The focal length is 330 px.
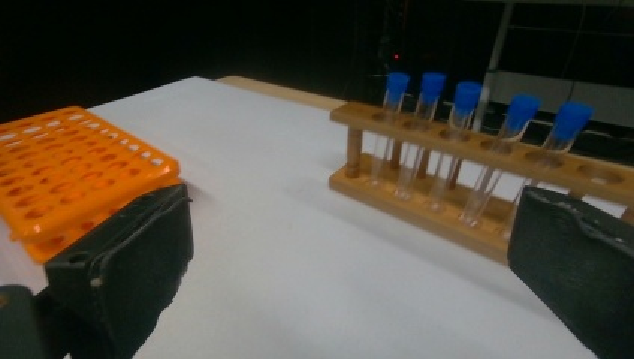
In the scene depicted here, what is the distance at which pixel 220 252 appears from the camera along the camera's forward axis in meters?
0.269

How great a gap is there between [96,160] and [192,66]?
3.968ft

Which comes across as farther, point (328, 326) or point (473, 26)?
point (473, 26)

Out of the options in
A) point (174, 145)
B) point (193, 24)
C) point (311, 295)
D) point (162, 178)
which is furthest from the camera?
point (193, 24)

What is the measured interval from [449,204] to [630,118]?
1.590 meters

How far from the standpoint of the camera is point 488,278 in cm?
24.0

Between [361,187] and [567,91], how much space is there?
1.555 metres

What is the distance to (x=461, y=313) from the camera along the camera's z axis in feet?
0.713

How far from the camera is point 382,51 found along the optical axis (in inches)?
79.54

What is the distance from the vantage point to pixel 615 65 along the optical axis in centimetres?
146.6

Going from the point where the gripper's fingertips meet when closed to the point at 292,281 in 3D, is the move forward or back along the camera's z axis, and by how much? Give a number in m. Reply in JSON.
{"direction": "forward", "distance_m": 0.130}

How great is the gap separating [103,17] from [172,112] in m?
0.738

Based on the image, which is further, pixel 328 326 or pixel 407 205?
pixel 407 205

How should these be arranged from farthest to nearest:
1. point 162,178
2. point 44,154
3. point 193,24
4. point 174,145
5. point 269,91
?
point 193,24 > point 269,91 > point 174,145 > point 44,154 > point 162,178

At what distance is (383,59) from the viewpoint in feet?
6.647

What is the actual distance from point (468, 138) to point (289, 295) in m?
0.177

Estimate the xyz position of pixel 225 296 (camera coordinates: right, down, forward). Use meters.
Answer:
(-0.066, 0.085, 0.233)

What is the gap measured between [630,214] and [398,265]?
0.147m

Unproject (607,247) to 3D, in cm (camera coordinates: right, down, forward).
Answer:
(5.7, 1.4, 6.4)

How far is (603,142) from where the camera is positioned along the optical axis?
5.543ft

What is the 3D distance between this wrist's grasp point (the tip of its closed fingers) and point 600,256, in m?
0.068

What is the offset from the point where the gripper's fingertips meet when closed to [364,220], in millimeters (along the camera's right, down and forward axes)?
(35, 32, 186)

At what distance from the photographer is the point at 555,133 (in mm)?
208

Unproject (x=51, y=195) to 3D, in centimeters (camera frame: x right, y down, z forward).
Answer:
(-21.0, 1.3, 25.6)

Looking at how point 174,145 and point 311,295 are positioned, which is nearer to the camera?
point 311,295

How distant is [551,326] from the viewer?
207 millimetres

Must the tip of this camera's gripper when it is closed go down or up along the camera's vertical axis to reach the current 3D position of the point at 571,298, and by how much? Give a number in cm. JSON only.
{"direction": "down", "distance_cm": 2.0}
